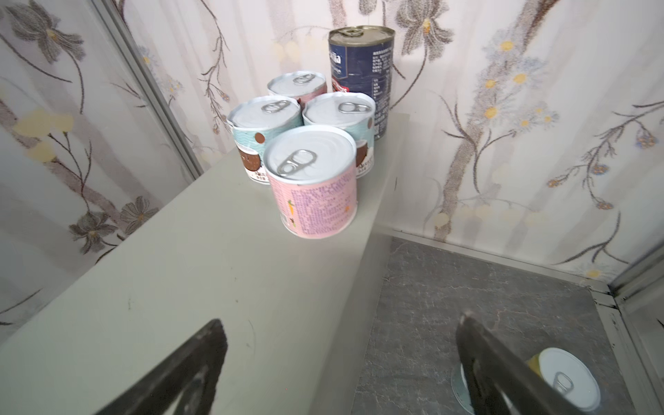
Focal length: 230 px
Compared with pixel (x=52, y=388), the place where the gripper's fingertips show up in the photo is higher.
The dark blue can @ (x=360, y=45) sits 9.4 in from the gripper's fingertips.
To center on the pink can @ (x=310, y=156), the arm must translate left.
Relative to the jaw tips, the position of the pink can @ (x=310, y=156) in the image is higher.
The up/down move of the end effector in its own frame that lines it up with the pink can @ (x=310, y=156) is 1.3 in up.
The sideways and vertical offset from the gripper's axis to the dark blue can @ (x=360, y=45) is 0.9 in right and 4.3 in up.
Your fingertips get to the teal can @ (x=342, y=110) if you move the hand 0.2 in right, 2.2 in up and 7.3 in forward.
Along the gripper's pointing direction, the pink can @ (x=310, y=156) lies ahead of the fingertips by 4.7 in.
